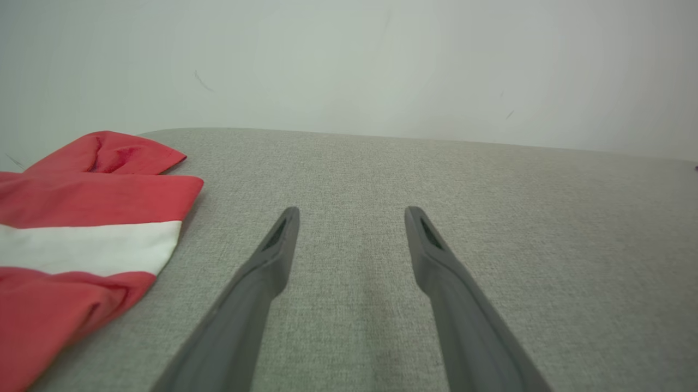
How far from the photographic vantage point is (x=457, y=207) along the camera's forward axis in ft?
0.631

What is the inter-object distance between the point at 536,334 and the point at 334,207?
0.129m

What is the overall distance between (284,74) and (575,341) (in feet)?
1.521

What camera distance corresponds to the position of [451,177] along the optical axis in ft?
0.762

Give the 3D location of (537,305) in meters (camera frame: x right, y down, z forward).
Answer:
(0.094, 0.059, 0.128)

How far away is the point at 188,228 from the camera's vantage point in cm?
16.4

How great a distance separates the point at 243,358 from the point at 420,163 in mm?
224

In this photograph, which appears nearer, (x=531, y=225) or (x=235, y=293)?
(x=235, y=293)

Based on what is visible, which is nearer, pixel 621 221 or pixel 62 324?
pixel 62 324

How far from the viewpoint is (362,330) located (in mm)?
117

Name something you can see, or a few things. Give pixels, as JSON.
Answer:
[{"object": "white band", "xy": [82, 245]}]

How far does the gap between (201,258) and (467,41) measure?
1.559ft

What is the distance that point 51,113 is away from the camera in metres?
0.459

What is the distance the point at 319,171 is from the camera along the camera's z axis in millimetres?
229

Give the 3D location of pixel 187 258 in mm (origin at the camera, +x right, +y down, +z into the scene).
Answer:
(-87, 39, 144)

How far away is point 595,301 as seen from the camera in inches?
5.14

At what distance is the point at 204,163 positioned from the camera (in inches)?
9.33

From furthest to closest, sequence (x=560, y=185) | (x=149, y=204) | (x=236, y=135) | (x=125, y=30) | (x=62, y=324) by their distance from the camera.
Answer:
(x=125, y=30), (x=236, y=135), (x=560, y=185), (x=149, y=204), (x=62, y=324)
